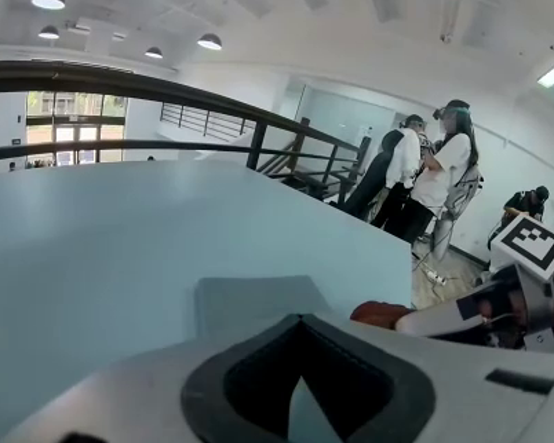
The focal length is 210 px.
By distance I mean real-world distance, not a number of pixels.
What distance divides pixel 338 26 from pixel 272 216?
4843mm

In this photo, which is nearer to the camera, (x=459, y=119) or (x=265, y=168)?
(x=459, y=119)

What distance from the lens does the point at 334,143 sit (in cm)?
215.4

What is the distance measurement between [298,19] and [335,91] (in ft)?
6.586

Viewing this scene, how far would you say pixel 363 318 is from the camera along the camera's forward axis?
180mm

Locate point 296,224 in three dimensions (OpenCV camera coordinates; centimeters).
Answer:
(4.6, 0.8, 48.3)

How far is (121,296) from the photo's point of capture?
196mm

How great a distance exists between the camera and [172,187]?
494mm

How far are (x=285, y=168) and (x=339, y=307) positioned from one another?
4.389m

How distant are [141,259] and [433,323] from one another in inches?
13.10

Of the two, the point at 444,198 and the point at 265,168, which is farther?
the point at 265,168

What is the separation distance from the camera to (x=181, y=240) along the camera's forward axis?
0.319 m

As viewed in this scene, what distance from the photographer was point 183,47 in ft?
17.010

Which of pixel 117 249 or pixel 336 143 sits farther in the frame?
pixel 336 143

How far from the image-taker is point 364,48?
9.862ft

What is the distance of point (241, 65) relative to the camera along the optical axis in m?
4.545

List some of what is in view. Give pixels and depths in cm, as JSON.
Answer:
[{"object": "notebook", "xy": [252, 301], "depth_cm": 23.3}, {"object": "cloth", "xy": [383, 312], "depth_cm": 17.9}]

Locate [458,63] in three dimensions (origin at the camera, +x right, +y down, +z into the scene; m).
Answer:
(3.031, -2.695, 2.212)
